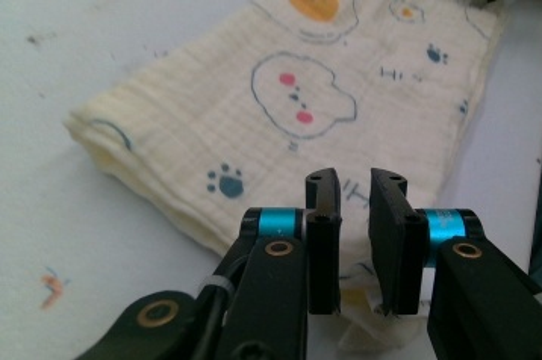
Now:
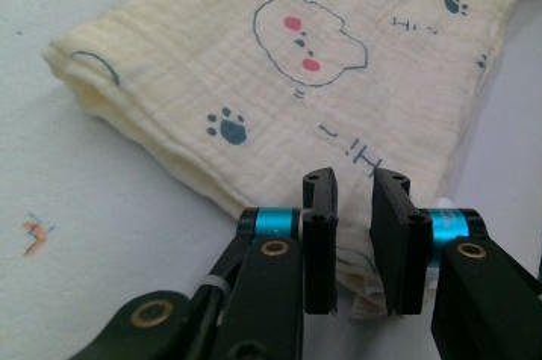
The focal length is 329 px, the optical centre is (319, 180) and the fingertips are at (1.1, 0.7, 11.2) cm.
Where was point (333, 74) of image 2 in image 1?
[325, 126]
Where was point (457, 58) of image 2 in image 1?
[440, 104]
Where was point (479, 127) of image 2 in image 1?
[462, 173]
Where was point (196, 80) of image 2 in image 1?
[198, 140]
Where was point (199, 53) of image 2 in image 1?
[201, 114]
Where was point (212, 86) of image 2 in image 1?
[213, 145]
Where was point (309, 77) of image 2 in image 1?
[303, 129]
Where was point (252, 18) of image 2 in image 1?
[250, 77]
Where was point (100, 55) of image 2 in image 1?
[114, 123]
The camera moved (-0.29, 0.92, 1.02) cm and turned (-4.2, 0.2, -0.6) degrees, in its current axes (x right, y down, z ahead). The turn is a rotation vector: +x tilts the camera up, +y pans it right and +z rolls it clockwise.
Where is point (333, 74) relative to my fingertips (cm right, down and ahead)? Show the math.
Same point in image 1: (325, 126)
Lens distortion: small
Corrected for the turn = (325, 126) rotated by (4.2, -0.2, 0.6) degrees = (325, 101)
Parallax in y = 101 - 74 = 27 px
Pixels from centre = 101 - 180 = -79 px
Depth = (focal length * move down - pixels from centre * move ahead) / parallax = (329 * 0.92 - (-79) * 1.02) / 27 = (302.68 - (-80.58)) / 27 = 383.26 / 27 = 14.2 cm
Right of the camera = (x - centre x) * depth / focal length = (333 - 319) * 14.2 / 329 = 0.6 cm
Down from the camera = (y - centre y) * depth / focal length = (74 - 180) * 14.2 / 329 = -4.6 cm
From the fingertips = (right, down, depth) - fingertips = (0.6, -4.6, 14.2) - (1.1, 0.7, 11.2) = (-0.5, -5.3, 3.0) cm
Would closing now pinch that exact spot? no
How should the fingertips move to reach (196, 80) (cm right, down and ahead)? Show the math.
Same point in image 1: (198, 140)
Lens distortion: small
Corrected for the turn = (198, 140) rotated by (4.2, -0.2, 0.6) degrees = (196, 114)
Parallax in y = 114 - 80 = 34 px
Pixels from centre = 114 - 180 = -66 px
Depth = (focal length * move down - pixels from centre * move ahead) / parallax = (329 * 0.92 - (-66) * 1.02) / 34 = (302.68 - (-67.32)) / 34 = 370 / 34 = 10.9 cm
Right of the camera = (x - centre x) * depth / focal length = (196 - 319) * 10.9 / 329 = -4.1 cm
Down from the camera = (y - centre y) * depth / focal length = (80 - 180) * 10.9 / 329 = -3.3 cm
From the fingertips = (right, down, depth) - fingertips = (-4.1, -3.3, 10.9) - (1.1, 0.7, 11.2) = (-5.2, -4.0, -0.3) cm
Would closing now pinch that exact spot? no
